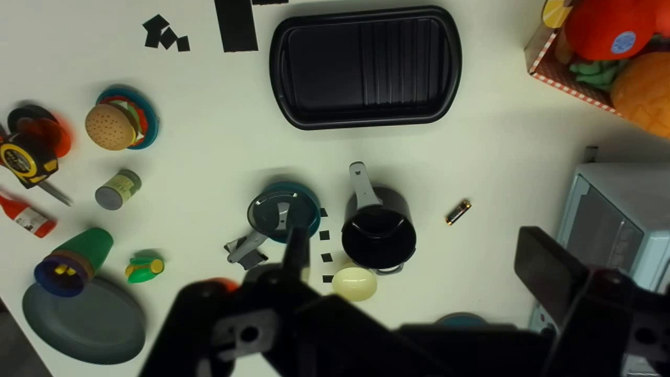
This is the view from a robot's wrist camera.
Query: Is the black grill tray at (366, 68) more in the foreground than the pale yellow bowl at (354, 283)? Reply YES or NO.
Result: YES
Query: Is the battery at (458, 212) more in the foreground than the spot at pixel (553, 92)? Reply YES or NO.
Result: NO
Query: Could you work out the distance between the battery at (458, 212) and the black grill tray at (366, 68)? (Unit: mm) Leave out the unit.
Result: 283
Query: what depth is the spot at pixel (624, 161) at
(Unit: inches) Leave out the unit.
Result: 23.1
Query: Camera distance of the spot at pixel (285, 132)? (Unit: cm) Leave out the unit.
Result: 59.7
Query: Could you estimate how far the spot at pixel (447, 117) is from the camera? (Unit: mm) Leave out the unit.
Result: 571
